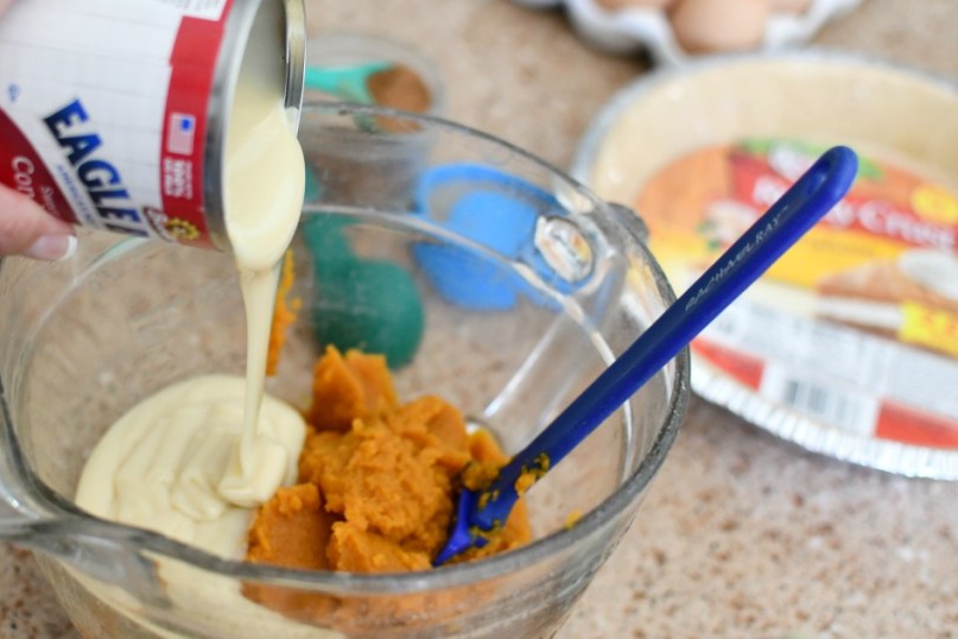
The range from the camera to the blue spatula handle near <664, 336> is 53 centimetres.
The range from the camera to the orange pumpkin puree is 58 centimetres.
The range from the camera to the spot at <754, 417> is 69 centimetres.
